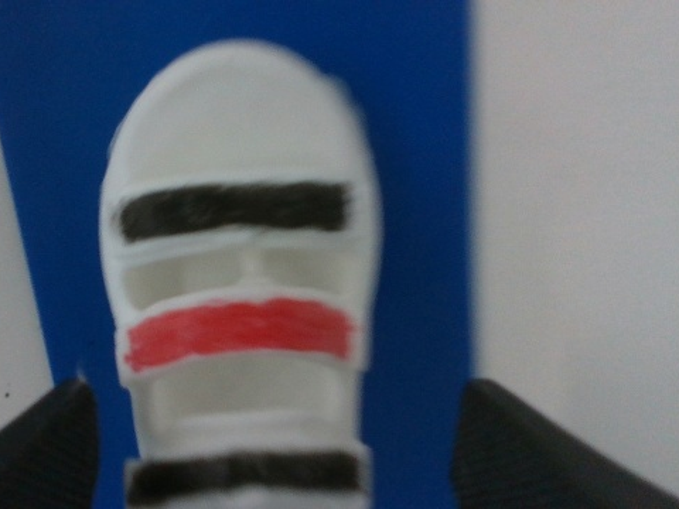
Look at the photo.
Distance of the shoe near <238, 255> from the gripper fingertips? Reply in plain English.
The gap from the gripper tips to the shoe near <238, 255> is around 3.2 centimetres.
